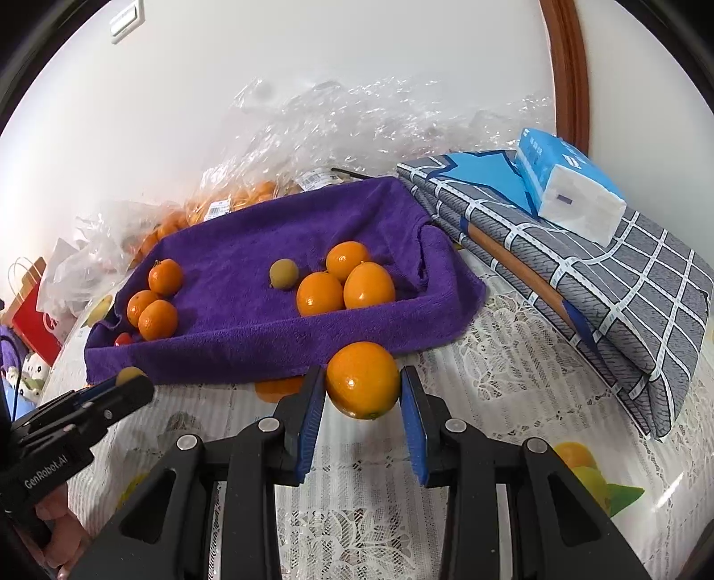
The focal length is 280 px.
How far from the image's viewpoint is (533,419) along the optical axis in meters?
0.115

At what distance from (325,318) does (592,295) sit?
0.498 feet

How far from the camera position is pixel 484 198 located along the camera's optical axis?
7.81 inches

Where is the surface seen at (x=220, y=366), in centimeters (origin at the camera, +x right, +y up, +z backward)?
(-9.0, -4.0, -15.4)

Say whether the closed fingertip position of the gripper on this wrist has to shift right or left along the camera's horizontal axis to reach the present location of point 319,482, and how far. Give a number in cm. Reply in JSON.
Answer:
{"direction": "left", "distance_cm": 2.2}

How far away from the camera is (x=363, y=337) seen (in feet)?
0.481

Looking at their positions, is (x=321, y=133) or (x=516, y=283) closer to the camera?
(x=516, y=283)

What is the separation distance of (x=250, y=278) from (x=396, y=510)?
8.75 inches

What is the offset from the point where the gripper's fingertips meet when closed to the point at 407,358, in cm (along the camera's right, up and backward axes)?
(2.6, 0.4, -3.1)

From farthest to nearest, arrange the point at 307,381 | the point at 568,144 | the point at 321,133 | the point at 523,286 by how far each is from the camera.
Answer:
the point at 321,133 → the point at 568,144 → the point at 523,286 → the point at 307,381

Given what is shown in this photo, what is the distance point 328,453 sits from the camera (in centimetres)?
12.5

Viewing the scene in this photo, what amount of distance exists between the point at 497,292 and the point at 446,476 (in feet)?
0.501

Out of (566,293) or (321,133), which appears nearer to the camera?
(566,293)

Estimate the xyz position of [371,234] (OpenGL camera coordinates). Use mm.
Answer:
(8, 65, -252)

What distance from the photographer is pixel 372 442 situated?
0.127 m

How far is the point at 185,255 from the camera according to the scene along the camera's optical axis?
0.987 ft

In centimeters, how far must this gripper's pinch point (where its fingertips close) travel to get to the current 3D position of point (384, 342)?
2.7

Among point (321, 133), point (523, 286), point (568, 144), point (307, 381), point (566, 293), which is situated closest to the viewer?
point (307, 381)

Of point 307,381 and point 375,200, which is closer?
point 307,381

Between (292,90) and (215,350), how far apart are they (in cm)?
42.0

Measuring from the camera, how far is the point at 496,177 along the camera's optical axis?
0.820 feet

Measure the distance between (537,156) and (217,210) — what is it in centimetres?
42.6

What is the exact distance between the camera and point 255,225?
1.000 feet

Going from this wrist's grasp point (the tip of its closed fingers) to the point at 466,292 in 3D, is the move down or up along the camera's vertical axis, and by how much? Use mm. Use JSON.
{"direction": "up", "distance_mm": 44}

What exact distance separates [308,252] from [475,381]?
7.11 inches

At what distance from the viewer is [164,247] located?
30.1 centimetres

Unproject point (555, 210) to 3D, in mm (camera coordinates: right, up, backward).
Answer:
(169, 81, -187)
